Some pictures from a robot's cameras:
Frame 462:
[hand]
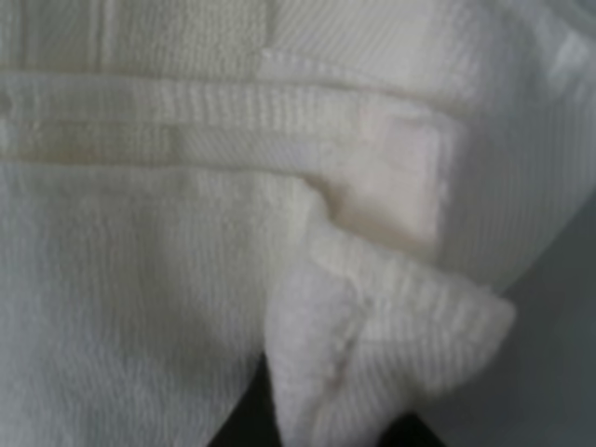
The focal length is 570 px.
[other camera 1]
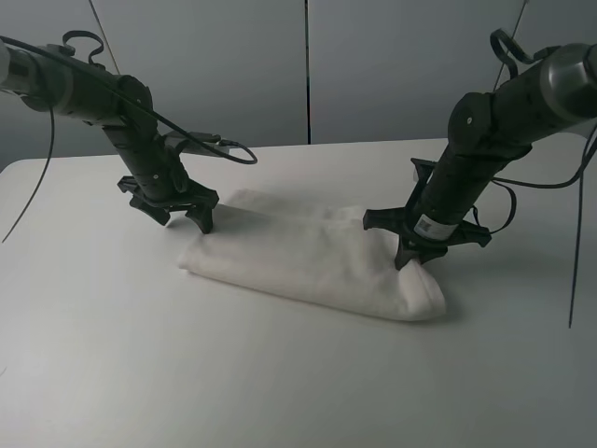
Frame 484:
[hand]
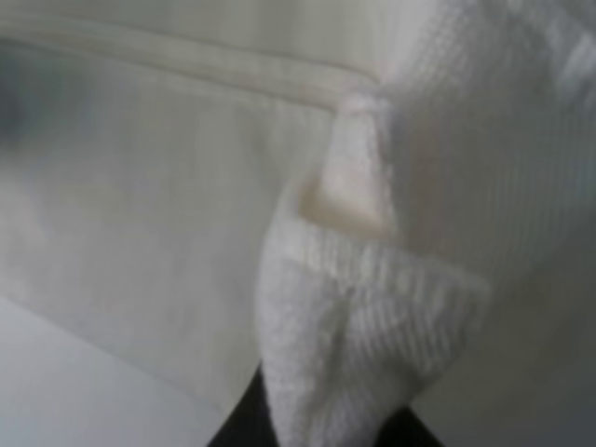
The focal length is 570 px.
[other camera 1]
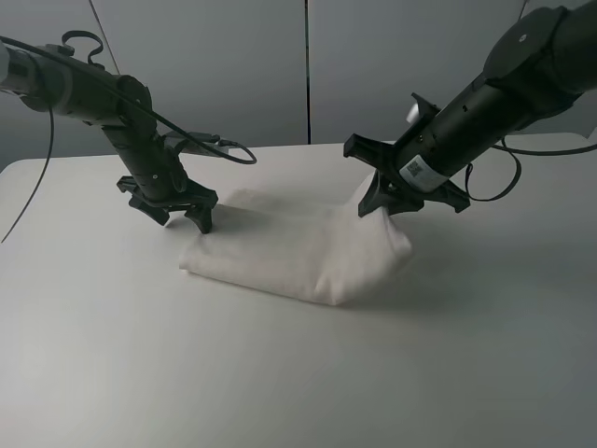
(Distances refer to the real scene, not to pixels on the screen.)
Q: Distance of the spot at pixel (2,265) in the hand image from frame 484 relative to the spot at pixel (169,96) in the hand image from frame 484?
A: 0.16 m.
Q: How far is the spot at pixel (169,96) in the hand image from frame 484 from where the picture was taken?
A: 0.24 m.
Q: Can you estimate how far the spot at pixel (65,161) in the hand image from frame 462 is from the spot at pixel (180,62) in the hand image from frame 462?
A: 0.03 m.
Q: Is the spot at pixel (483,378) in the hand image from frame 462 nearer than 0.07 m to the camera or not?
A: No.
